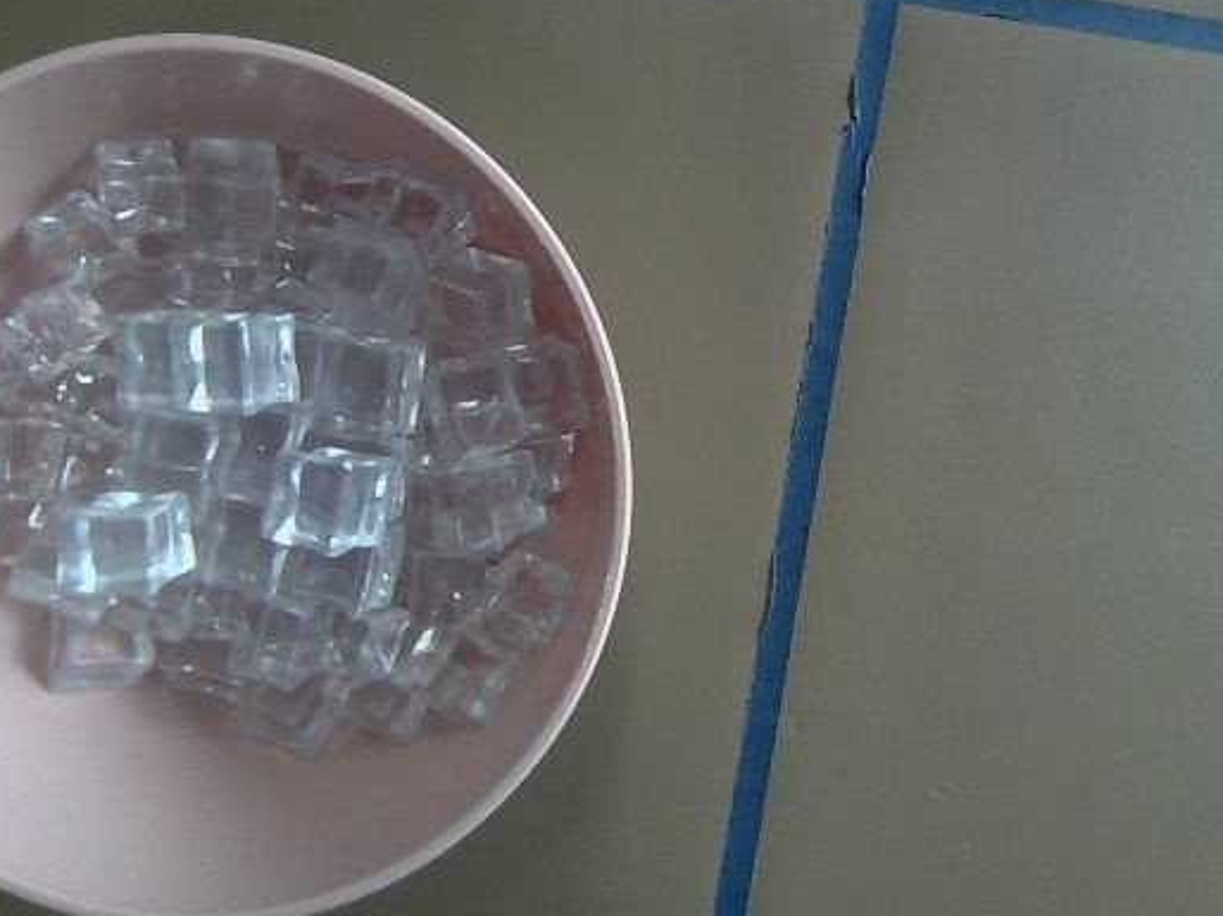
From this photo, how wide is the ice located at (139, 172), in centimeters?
That'd be about 2.3 cm.

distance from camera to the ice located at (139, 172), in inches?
That's 11.3 in.

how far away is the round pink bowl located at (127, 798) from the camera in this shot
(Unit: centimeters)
Close to 28.6 cm.

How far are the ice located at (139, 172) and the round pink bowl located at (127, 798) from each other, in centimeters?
I'd say 16.3 cm.

